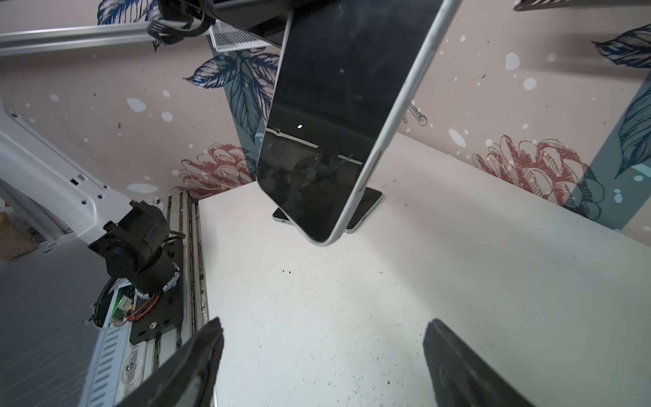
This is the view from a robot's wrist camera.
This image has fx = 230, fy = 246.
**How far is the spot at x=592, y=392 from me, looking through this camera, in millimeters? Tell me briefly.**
The spot at x=592, y=392 is at a depth of 259 millimeters.

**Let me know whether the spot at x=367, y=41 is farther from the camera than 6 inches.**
no

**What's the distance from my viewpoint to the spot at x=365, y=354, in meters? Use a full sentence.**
Relative to the camera, the spot at x=365, y=354 sits at a depth of 0.309 meters.

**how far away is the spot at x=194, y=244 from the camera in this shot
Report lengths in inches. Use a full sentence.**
Looking through the camera, the spot at x=194, y=244 is about 19.9 inches away.

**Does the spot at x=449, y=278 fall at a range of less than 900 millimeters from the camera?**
yes

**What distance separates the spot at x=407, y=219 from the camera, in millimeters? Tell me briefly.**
The spot at x=407, y=219 sits 498 millimeters from the camera.

